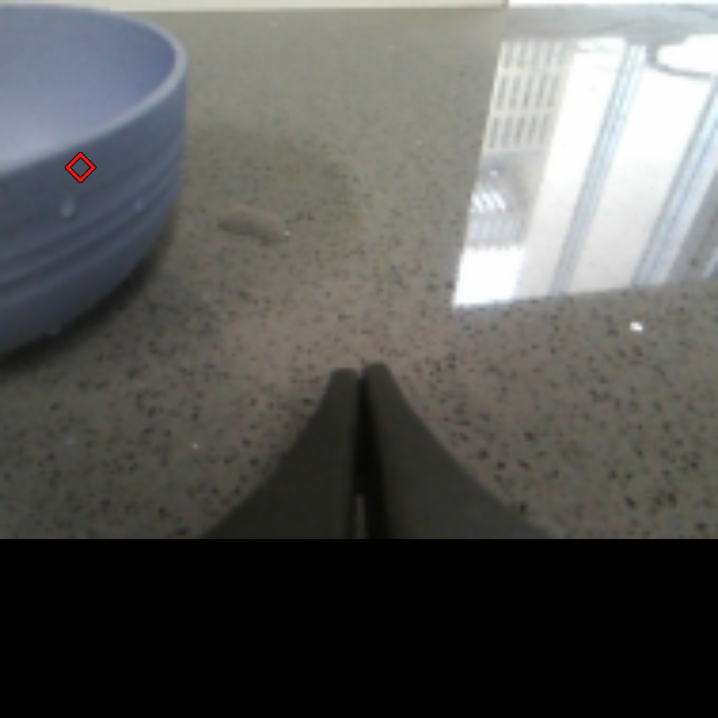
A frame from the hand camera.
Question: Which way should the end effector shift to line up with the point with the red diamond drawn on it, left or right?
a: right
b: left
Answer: b

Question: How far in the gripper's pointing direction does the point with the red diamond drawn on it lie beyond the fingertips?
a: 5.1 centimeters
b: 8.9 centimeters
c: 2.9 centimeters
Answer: c

